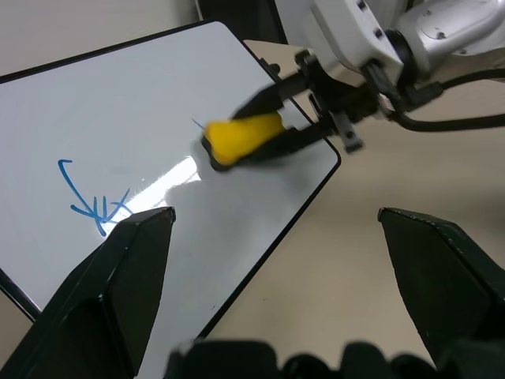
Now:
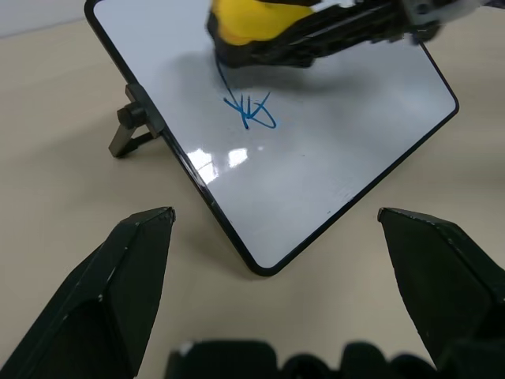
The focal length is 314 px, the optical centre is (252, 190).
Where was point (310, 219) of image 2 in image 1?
[194, 322]
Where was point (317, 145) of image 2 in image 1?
[196, 232]
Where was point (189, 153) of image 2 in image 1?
[25, 282]
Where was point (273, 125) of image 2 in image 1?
hidden
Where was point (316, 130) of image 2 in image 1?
[194, 215]
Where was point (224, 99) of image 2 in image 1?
[72, 206]
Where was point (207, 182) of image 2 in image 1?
hidden
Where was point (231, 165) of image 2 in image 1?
hidden
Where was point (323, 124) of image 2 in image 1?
[202, 206]
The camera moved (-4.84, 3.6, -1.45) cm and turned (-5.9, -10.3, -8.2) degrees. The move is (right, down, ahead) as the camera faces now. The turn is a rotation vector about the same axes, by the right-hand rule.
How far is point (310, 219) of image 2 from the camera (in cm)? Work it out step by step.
Same point in image 1: (194, 322)
Lens distortion: small
Corrected for the turn = (194, 322) rotated by (5.9, 10.3, 8.2) degrees = (237, 278)
Shift in x = 237 - 310 = -73 px
Pixels from centre = 237 - 252 = -15 px
Depth = (focal length · move right - pixels from centre · move ahead) / shift = (314 · (-4.84) - (-15) · (-1.45)) / (-73) = (-1519.76 - 21.75) / (-73) = -1541.51 / (-73) = 21.1 cm
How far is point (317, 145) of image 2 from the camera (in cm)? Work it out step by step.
Same point in image 1: (196, 232)
Lens distortion: small
Corrected for the turn = (196, 232) rotated by (5.9, 10.3, 8.2) degrees = (250, 195)
Shift in x = 250 - 317 = -67 px
Pixels from centre = 250 - 252 = -2 px
Depth = (focal length · move right - pixels from centre · move ahead) / shift = (314 · (-4.84) - (-2) · (-1.45)) / (-67) = (-1519.76 - 2.9) / (-67) = -1522.66 / (-67) = 22.7 cm
